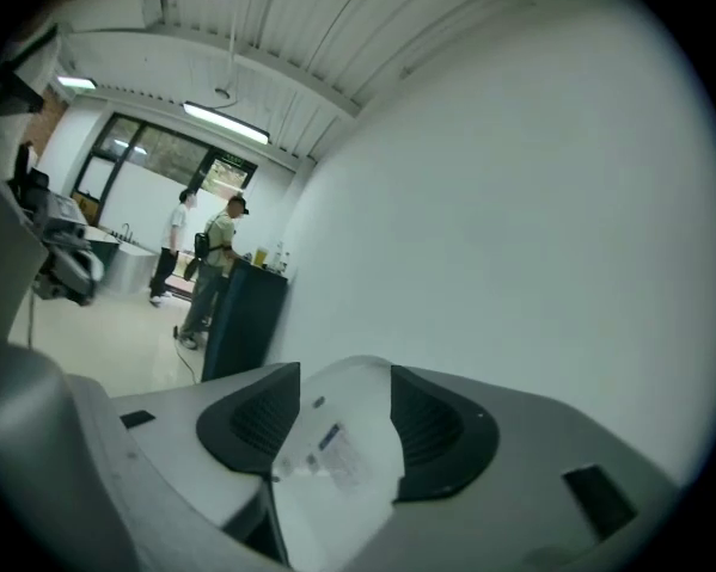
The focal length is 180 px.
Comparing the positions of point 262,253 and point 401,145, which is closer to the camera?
point 401,145

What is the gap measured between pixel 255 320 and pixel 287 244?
101.3cm

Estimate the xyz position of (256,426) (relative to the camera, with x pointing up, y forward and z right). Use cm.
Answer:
(-7.2, 7.0, -5.0)

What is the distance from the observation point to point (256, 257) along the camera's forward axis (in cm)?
114.4

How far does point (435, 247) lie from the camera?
1.314 feet

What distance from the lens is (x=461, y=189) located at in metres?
0.374

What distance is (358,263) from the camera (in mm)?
649

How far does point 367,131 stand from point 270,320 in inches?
62.76

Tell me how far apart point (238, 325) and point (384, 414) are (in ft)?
3.938

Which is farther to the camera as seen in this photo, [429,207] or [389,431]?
[429,207]

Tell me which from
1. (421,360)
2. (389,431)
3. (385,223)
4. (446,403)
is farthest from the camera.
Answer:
(385,223)

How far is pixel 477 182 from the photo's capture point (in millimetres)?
341

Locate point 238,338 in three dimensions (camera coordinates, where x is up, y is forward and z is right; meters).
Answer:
(-0.389, 1.119, -0.850)

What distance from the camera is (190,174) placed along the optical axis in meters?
1.939

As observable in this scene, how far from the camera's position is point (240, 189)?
2.388 metres

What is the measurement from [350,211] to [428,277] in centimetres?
59.4

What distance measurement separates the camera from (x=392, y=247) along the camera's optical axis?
523 millimetres

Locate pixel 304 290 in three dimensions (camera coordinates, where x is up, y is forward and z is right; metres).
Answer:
(-0.029, 1.002, -0.307)

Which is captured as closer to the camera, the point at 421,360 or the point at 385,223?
the point at 421,360

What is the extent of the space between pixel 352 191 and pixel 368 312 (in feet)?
2.349

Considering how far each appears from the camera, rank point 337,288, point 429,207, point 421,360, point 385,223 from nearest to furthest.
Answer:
1. point 421,360
2. point 429,207
3. point 385,223
4. point 337,288

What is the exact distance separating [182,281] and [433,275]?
3551 mm

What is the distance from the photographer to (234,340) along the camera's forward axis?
1104mm
